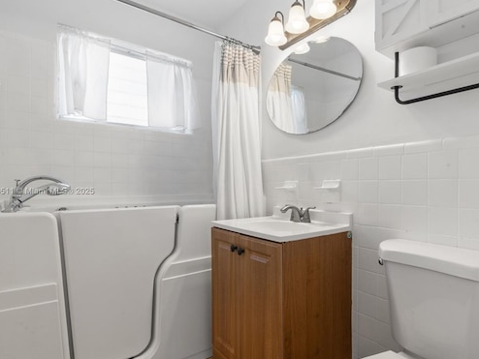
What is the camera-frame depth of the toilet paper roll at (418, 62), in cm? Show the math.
Opposite edges: (399, 64), (437, 54)
Actual size parallel to the image plane ≈ 15.7 cm
Apparent size = √((437 − 399)² + (64 − 54)²) = 39 px
Focal length ≈ 280 px
Distance from the camera = focal length × actual size / apparent size = 280 × 15.7 / 39 = 112.7 cm
